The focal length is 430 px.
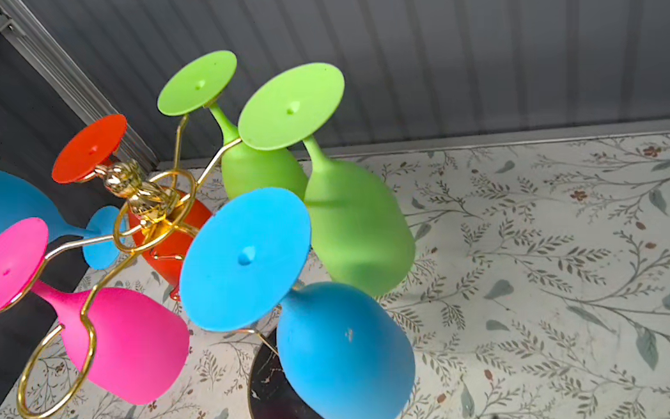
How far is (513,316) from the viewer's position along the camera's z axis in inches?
18.00

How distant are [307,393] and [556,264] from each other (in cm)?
32.7

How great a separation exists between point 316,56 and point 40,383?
2.098 ft

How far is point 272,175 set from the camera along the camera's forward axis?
40.4 cm

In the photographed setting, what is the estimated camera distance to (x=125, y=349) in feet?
1.161

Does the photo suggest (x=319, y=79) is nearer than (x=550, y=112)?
Yes

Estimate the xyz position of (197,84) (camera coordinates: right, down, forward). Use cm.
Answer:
(-11.7, -9.9, 35.4)

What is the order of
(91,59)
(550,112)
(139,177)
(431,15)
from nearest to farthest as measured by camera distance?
(139,177), (431,15), (550,112), (91,59)

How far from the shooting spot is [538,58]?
1.750 ft

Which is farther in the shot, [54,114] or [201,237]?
[54,114]

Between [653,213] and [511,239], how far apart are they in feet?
0.451

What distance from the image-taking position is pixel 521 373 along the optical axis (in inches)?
16.64

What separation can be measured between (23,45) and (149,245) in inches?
27.60

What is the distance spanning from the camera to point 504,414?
1.337 feet

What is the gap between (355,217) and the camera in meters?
0.322

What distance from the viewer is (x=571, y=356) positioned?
41.6 centimetres

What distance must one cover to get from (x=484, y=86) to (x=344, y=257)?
0.368 meters

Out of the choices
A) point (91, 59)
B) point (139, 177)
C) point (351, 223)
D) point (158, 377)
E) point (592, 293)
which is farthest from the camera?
point (91, 59)

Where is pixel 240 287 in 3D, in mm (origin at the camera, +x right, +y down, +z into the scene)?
(-46, 34, 202)

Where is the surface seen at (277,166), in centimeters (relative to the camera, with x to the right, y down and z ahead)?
(-5.7, -3.8, 40.6)

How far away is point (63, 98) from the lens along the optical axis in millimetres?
805

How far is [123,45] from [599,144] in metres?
0.734

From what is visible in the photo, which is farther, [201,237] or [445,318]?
[445,318]
